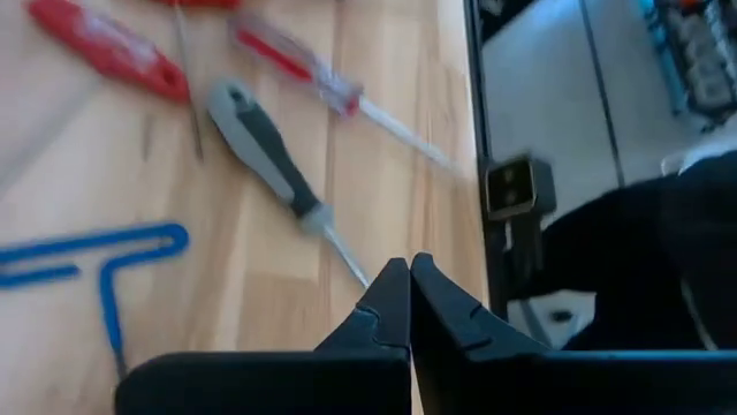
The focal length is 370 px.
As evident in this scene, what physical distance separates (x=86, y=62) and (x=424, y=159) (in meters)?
0.219

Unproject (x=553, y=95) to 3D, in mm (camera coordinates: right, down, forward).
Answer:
(952, -607, 1939)

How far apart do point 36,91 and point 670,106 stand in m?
3.514

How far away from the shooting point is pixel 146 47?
196 mm

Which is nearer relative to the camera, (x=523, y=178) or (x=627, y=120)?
(x=523, y=178)

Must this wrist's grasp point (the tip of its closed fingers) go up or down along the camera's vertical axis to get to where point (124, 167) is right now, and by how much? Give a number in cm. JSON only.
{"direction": "up", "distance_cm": 4.1}

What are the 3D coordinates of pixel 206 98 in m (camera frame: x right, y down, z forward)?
(-0.097, -0.067, 0.220)

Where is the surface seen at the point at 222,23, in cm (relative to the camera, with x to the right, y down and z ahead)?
(-9.6, -12.1, 23.8)

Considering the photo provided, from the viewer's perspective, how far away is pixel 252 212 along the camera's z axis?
21.6cm

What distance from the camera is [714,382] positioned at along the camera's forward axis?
0.117 feet

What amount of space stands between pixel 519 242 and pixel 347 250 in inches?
5.25

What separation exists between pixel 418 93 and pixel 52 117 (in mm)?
241

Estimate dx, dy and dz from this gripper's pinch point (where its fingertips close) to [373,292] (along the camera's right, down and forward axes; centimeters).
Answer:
(-1.0, -0.2, -2.9)

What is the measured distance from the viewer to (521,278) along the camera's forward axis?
0.287 m

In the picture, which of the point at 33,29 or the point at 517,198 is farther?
the point at 517,198

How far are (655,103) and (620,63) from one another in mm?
434

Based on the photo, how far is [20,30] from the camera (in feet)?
0.596

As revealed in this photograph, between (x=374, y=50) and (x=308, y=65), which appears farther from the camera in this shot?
(x=374, y=50)

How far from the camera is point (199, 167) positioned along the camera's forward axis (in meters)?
0.208

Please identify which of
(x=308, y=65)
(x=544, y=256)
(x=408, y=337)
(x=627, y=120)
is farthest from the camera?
(x=627, y=120)

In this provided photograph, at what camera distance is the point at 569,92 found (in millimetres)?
2036

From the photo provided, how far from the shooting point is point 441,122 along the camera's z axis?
316mm

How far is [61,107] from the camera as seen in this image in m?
0.182

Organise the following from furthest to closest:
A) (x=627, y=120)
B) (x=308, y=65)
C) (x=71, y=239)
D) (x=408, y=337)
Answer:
(x=627, y=120) > (x=308, y=65) > (x=71, y=239) > (x=408, y=337)

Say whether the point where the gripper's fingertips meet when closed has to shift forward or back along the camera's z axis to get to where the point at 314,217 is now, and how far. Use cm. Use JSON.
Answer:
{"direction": "forward", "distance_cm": 10.4}

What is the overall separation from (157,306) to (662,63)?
3.656m

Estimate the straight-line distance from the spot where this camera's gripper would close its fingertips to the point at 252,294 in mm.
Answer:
124
